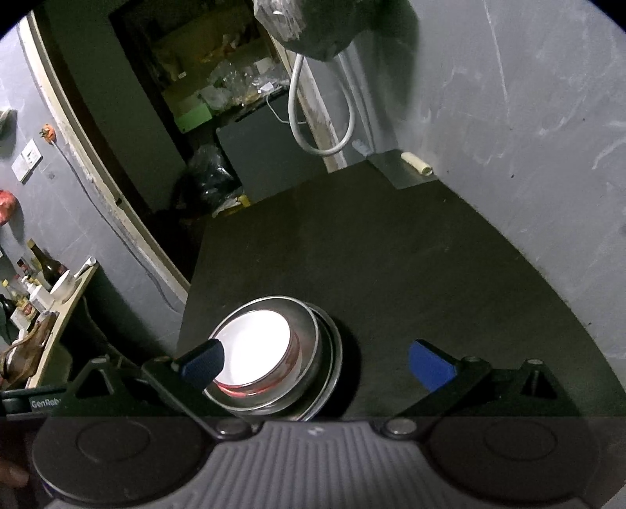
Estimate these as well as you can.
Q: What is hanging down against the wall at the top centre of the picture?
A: It is a loop of white hose or thick cable hanging below a grey plastic-like bag.
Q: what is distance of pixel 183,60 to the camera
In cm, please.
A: 141.8 centimetres
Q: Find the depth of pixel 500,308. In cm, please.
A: 25.8 centimetres
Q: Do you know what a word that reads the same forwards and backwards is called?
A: A palindrome
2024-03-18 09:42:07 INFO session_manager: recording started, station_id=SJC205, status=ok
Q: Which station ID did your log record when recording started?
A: SJC205
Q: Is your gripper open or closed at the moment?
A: My gripper is open, with a wide gap between its two fingers.
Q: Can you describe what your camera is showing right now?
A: I see a dark tabletop against a grey wall with nested metal bowls and a white dish on it, a cluttered area behind, a shelf of bottles on the left and my gripper in front.
